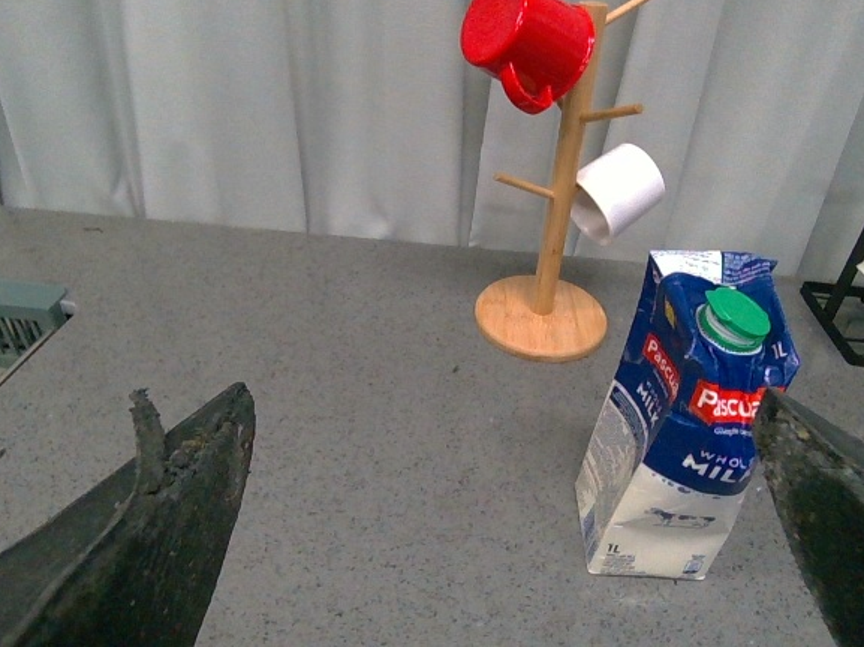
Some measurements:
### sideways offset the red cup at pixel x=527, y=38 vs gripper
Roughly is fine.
Right 5 cm

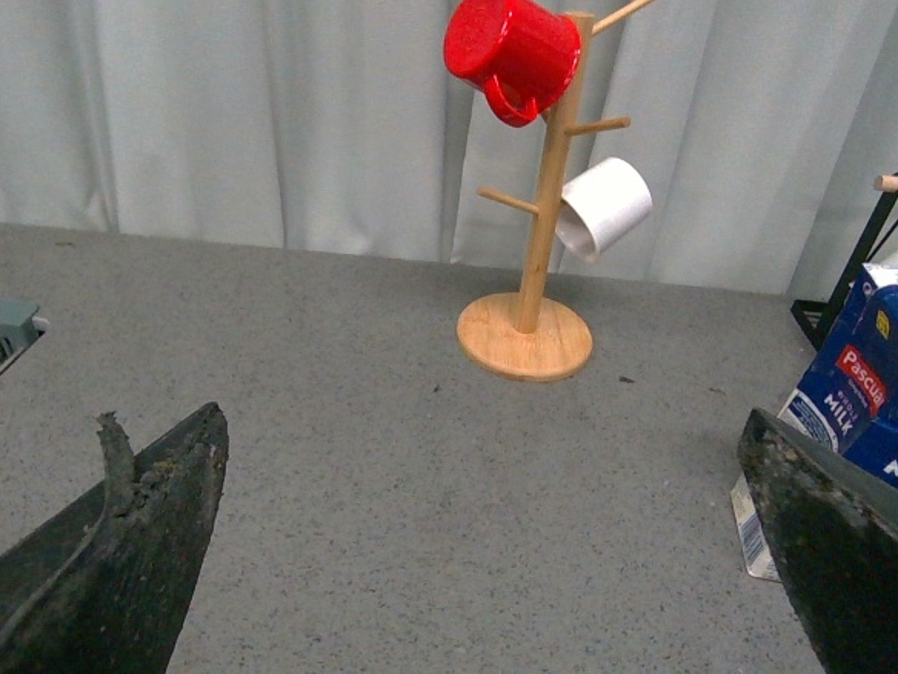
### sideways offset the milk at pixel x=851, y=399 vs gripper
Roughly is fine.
Right 23 cm

